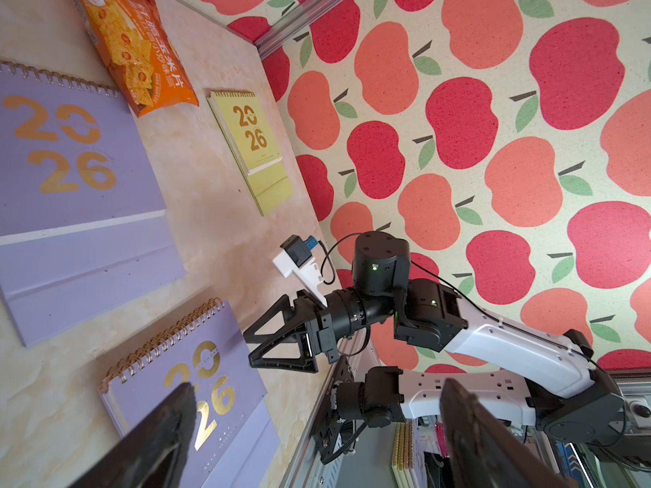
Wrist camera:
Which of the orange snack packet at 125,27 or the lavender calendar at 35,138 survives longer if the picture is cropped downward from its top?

the lavender calendar

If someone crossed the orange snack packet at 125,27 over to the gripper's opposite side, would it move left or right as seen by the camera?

right

